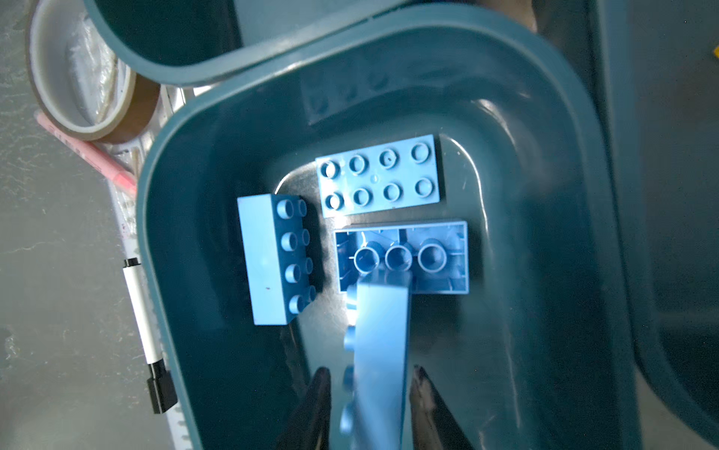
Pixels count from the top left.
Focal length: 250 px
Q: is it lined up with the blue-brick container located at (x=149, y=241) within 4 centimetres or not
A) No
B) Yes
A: A
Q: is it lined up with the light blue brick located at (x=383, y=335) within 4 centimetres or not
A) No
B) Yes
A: B
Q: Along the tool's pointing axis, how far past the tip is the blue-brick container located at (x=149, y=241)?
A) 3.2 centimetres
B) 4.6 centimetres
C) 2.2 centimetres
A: A
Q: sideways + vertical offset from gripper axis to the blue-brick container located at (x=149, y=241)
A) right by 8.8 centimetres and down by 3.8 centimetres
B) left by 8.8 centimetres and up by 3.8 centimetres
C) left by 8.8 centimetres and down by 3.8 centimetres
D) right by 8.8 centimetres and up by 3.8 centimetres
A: B
